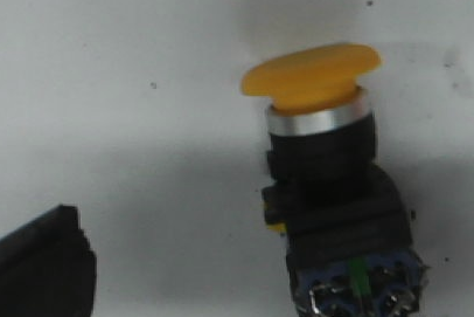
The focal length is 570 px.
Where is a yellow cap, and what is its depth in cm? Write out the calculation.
Pixel: (307, 81)
Endpoints: (248, 95), (378, 65)
Apparent span = √((378 - 248)² + (95 - 65)²) = 133 px
Actual span ≈ 3.7 cm
Distance from the camera = focal length · actual span / apparent span = 570 · 3.7 / 133 = 15.9 cm
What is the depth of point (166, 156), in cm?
17.1
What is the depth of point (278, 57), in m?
0.17
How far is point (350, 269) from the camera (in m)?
0.15
